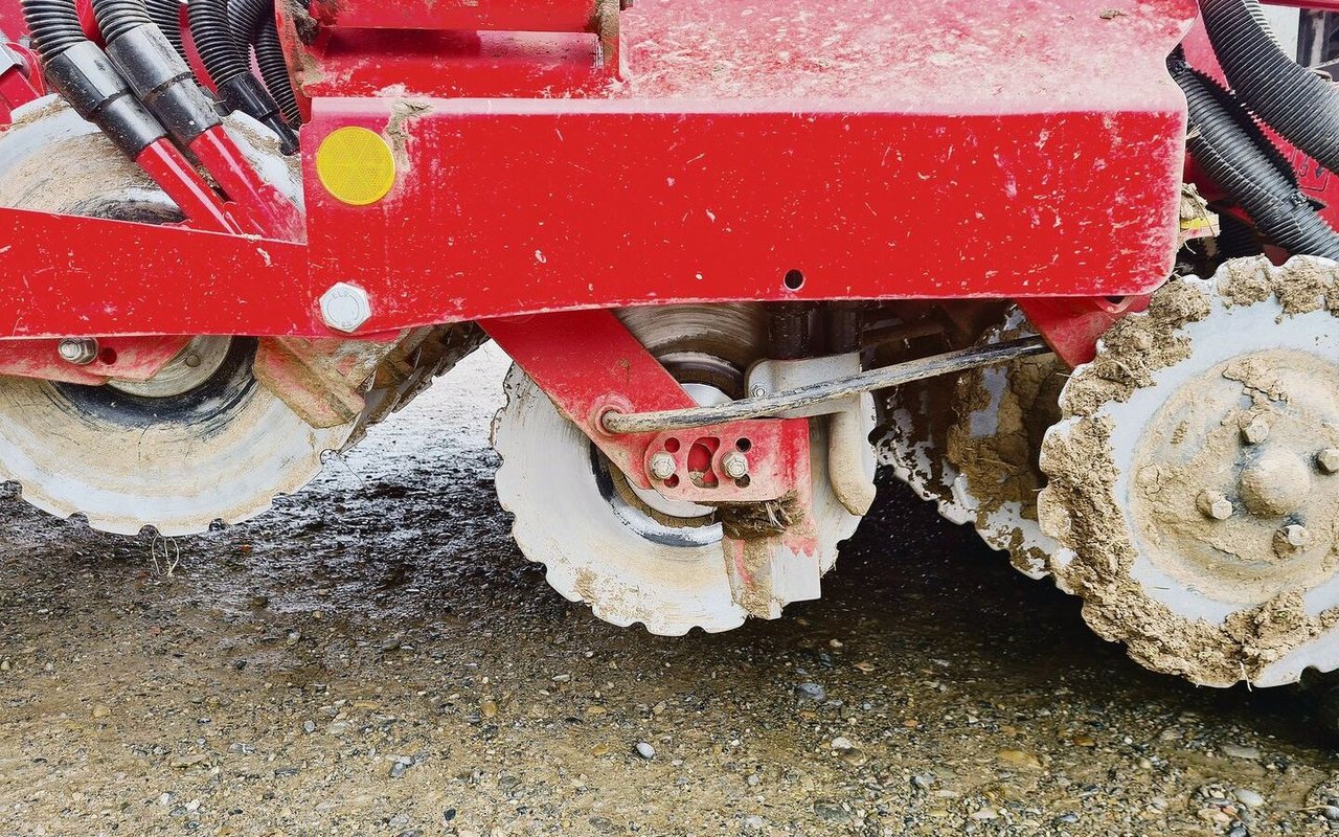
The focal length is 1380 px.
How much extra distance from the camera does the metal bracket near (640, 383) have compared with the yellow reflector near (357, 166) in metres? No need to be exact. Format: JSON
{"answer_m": 0.2}

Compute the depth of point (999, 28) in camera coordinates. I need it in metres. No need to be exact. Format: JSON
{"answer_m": 1.2}

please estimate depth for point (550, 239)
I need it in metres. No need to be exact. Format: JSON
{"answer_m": 1.2}

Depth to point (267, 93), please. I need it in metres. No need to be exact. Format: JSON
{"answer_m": 1.6}

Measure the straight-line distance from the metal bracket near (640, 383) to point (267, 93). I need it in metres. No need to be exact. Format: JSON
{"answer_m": 0.6}

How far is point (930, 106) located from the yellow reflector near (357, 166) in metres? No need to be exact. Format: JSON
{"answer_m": 0.5}

